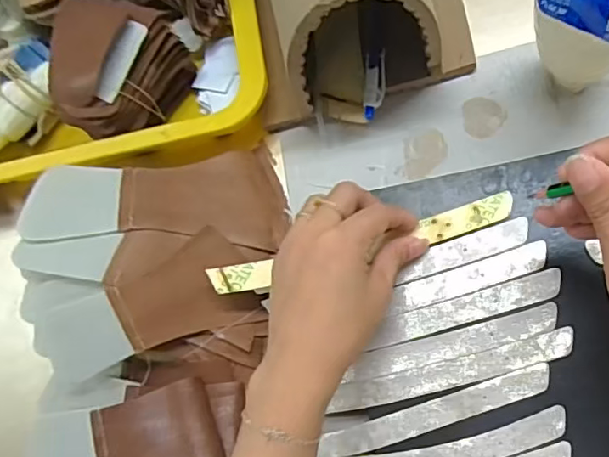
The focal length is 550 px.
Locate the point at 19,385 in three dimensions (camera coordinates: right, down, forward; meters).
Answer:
(-0.210, 0.124, 0.467)

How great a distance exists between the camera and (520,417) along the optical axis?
0.323m

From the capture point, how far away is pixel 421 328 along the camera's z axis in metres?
0.359

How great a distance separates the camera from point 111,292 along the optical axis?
40.3cm

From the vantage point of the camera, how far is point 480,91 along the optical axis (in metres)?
0.409

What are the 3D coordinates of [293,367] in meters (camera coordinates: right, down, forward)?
(-0.004, 0.077, 0.304)

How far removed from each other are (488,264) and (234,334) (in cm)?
18.8

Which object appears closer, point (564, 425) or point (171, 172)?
point (564, 425)

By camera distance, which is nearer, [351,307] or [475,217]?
[351,307]

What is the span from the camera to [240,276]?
1.271 ft

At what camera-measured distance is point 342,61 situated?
0.436 m

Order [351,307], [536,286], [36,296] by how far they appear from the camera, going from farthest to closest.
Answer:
1. [36,296]
2. [536,286]
3. [351,307]

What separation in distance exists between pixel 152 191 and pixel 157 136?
40mm

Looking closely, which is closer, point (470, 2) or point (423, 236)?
point (423, 236)

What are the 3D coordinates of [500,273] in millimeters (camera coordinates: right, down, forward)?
(132, 29, 350)

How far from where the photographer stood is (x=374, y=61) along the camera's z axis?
424 millimetres

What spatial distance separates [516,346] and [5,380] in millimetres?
388

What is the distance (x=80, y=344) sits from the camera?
16.55 inches

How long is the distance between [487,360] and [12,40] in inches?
16.88

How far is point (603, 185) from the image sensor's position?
0.770 feet

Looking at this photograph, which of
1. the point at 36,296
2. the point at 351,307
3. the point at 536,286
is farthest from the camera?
the point at 36,296

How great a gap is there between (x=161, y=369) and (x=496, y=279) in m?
0.254

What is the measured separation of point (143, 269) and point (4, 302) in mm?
155
